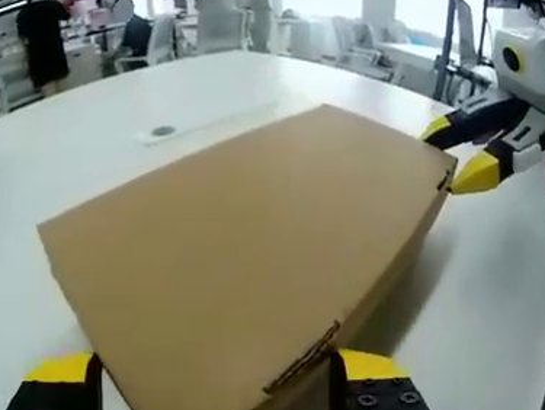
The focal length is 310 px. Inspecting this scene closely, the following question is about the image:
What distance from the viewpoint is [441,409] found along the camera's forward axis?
155 mm

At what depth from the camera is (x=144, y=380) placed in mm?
83

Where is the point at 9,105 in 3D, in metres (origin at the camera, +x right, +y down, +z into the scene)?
(-2.350, -0.982, 1.938)

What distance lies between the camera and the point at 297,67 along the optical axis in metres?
0.90

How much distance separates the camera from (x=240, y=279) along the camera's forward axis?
12.4cm

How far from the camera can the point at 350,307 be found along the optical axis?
11.7 cm

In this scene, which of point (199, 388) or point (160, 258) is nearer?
point (199, 388)

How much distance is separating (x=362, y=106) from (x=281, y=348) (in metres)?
0.61

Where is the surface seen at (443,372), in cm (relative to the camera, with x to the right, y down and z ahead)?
(13.5, 11.9, 17.8)

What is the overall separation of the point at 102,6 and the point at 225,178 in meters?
3.43

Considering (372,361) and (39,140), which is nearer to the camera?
(372,361)

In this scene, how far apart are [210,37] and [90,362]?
3.07 metres

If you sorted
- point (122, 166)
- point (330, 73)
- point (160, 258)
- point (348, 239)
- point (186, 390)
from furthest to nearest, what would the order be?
point (330, 73) > point (122, 166) > point (348, 239) > point (160, 258) > point (186, 390)

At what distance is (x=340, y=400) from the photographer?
8.4 cm

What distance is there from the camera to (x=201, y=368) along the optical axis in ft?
0.29

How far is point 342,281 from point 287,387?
0.05 metres

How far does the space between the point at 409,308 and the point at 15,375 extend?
31.4cm

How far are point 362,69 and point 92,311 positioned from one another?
3035mm

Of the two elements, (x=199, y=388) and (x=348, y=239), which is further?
(x=348, y=239)

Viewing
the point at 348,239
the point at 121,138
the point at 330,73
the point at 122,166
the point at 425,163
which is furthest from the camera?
the point at 330,73

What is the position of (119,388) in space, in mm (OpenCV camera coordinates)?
(-48, 62, 79)

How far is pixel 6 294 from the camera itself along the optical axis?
0.634 ft

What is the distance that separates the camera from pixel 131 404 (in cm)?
7.5
